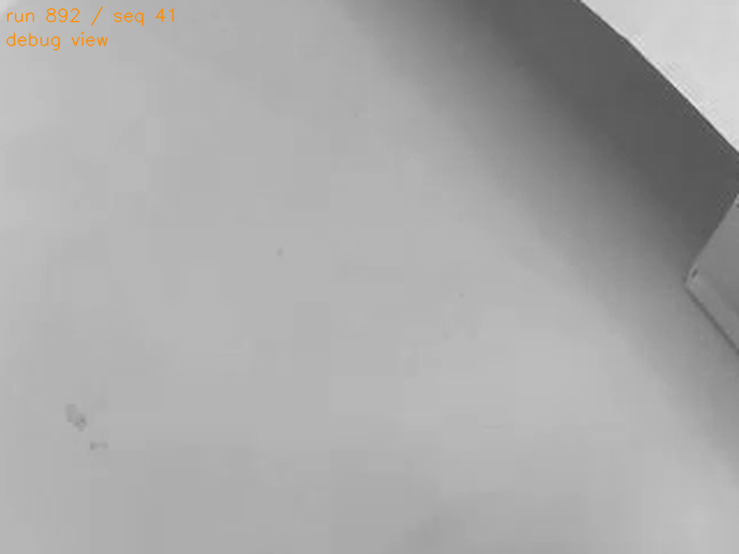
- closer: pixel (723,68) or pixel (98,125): pixel (723,68)
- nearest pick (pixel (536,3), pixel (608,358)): pixel (608,358)
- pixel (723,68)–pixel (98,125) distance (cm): 21.3
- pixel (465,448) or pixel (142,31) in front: pixel (465,448)
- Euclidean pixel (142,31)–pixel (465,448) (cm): 19.2
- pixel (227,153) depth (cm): 27.6
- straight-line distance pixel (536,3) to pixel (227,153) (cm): 11.7
